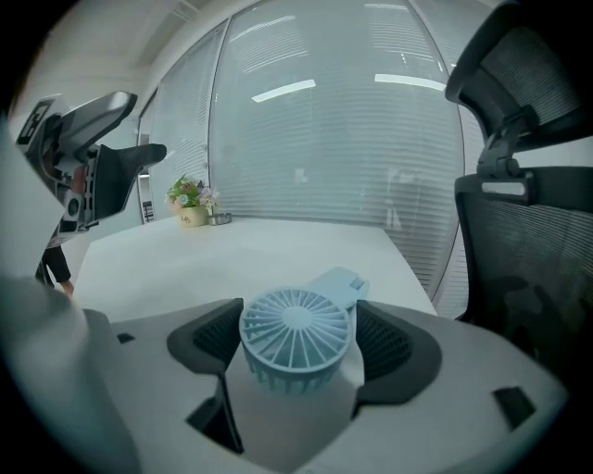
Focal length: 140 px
the point at x=313, y=255 distance from lens	0.254 meters
the point at x=424, y=208 distance from lens	0.360 meters
the point at x=218, y=158 distance from lens	0.596 meters
